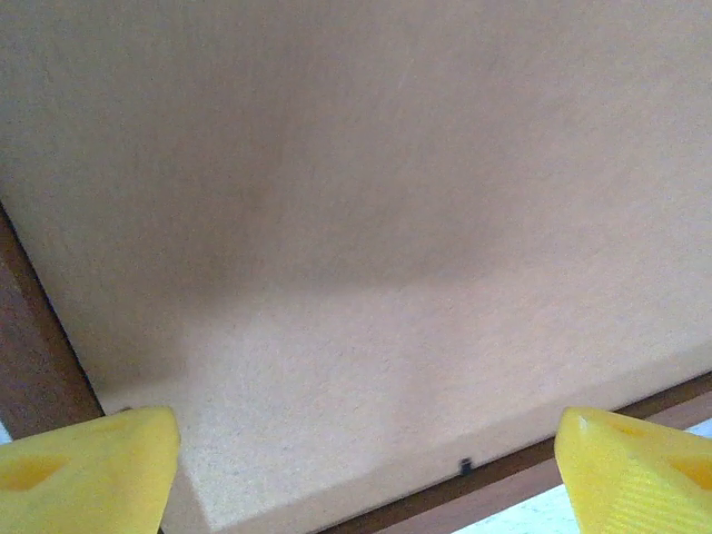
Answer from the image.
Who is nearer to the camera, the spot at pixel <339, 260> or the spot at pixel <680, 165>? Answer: The spot at pixel <339, 260>
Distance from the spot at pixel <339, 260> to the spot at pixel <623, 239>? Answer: About 10.1 centimeters
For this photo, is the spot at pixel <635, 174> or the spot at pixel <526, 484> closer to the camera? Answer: The spot at pixel <635, 174>
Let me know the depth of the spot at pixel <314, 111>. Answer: About 10.6 centimeters
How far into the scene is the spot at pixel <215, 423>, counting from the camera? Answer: About 12.5 centimeters
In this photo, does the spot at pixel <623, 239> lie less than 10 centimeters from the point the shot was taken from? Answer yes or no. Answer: No
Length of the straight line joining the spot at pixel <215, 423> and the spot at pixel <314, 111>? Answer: About 9.0 centimeters
